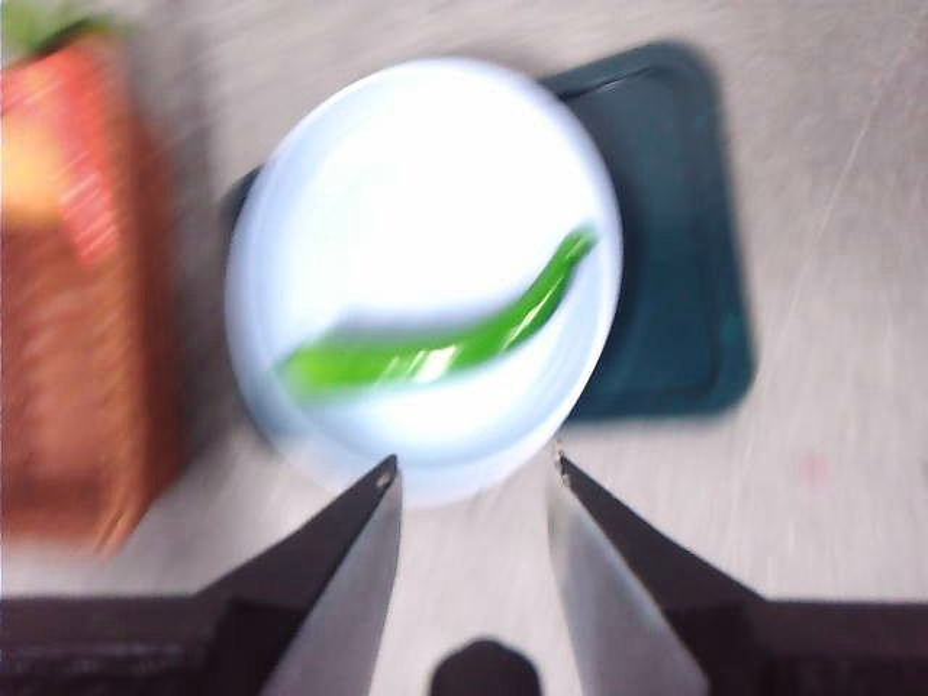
Relative to the jaws, the side-to-side position of the pepper at pixel (434, 348) is 0.7 in left.
Ignoring sideways offset, the pepper at pixel (434, 348) is ahead of the fingertips along the gripper's pointing direction by 6.5 in.
